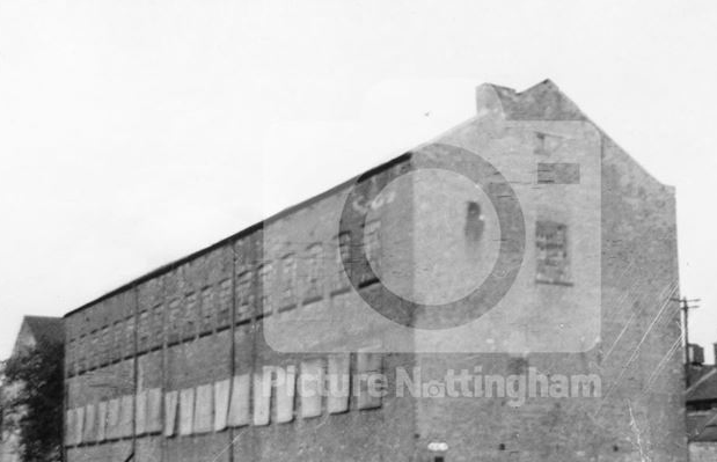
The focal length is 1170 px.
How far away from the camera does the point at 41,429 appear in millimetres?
54331

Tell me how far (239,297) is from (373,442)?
8.82 m

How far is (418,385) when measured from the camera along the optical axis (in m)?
24.6

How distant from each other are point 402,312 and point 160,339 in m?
15.8

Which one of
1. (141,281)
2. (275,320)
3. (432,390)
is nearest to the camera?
(432,390)

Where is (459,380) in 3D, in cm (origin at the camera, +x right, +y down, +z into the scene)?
(216, 321, 2506)

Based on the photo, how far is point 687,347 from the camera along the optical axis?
61618 mm

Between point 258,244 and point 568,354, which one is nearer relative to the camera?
point 568,354

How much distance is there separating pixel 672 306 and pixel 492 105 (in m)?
6.75

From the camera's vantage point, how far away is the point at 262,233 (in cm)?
3204

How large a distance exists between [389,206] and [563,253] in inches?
166

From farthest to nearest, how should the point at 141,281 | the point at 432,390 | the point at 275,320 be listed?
the point at 141,281, the point at 275,320, the point at 432,390

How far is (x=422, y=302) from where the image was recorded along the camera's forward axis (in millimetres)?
25122

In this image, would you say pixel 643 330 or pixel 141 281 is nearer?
pixel 643 330

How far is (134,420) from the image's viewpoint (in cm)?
4084

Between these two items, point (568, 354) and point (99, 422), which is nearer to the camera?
point (568, 354)

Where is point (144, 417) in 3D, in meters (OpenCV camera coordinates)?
(-7.21, 6.29, 40.00)

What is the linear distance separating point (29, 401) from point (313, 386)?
30223mm

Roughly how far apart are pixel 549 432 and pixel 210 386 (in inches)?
497

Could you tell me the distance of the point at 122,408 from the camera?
4233 centimetres

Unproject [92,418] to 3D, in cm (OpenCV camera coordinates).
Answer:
(-1021, 721, 4569)

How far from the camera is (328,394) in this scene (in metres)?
28.2

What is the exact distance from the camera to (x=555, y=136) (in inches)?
1077
